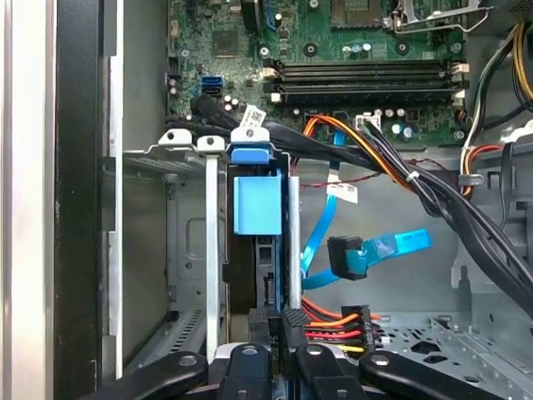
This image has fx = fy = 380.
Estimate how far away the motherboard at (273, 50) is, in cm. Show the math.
Actual size: about 24.3 cm
Edge pixels: (169, 50), (464, 50)
Size in the image = 464 - 169 = 295 px
Depth = focal length * actual size / size in the image = 380 * 24.3 / 295 = 31.3 cm
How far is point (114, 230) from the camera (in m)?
0.162
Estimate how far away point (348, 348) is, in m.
0.167
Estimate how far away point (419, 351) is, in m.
0.261
